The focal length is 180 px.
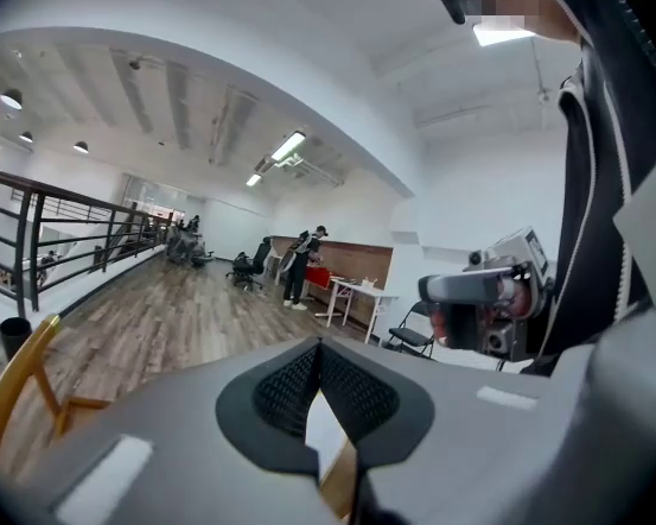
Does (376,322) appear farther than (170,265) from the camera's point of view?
No

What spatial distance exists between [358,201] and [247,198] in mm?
4037

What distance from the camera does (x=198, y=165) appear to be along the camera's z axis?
14.881 ft

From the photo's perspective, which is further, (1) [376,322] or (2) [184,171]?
(2) [184,171]

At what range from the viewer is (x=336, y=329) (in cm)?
263.7

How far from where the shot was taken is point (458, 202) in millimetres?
1915

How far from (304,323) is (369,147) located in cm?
240.0

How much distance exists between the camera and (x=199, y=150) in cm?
432.3

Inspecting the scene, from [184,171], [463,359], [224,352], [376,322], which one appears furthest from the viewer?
[184,171]

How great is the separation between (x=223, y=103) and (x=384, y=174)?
3130 mm

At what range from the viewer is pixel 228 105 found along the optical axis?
227.8 cm

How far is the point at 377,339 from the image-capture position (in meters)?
2.46

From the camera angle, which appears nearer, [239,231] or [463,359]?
[463,359]

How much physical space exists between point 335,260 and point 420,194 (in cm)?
213.9

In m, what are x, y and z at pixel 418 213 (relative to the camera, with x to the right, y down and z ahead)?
(1.202, -0.642, 2.195)

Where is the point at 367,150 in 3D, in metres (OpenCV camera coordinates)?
(0.396, -1.096, 1.556)

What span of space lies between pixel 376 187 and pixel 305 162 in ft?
4.82

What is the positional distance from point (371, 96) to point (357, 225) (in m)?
2.16

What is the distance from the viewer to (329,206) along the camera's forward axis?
4.11 m

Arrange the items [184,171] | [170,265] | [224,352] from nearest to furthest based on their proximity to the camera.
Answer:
[224,352], [170,265], [184,171]

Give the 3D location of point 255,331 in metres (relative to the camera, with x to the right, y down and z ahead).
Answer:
(-0.817, 0.803, 1.888)

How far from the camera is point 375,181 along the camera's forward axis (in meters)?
3.16

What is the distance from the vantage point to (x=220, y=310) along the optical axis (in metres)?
2.10
